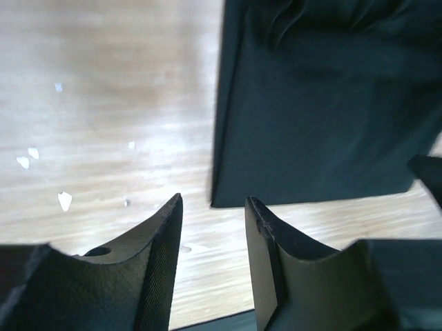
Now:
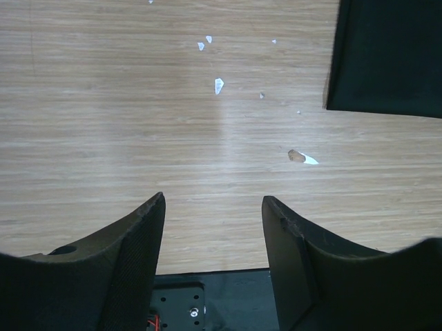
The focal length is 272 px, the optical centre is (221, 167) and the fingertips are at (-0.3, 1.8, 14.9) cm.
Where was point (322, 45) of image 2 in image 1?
[198, 140]
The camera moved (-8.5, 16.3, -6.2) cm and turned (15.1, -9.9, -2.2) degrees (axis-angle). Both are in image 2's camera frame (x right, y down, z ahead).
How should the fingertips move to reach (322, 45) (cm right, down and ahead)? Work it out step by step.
Match in image 1: (198, 140)
Lens distortion: small
Corrected for the turn = (198, 140) rotated by (-15.1, 9.9, 2.2) degrees = (245, 212)
Shift in y = 212 − 45 = 167 px
Pixels from centre = 212 − 167 = 45 px
Depth = (focal length × move down − pixels from centre × move ahead) ÷ shift = (272 × 16.3 − 45 × (-6.2)) ÷ 167 = (4433.6 − (-279)) ÷ 167 = 4712.6 ÷ 167 = 28.2 cm
Right of the camera ≈ 10.5 cm
Down from the camera ≈ -12.8 cm
From the fingertips = (right, down, depth) − fingertips = (10.5, -12.8, 28.2) − (-0.3, 1.8, 14.9) = (10.8, -14.6, 13.3) cm
If I closed now, would that point be between the fingertips? no
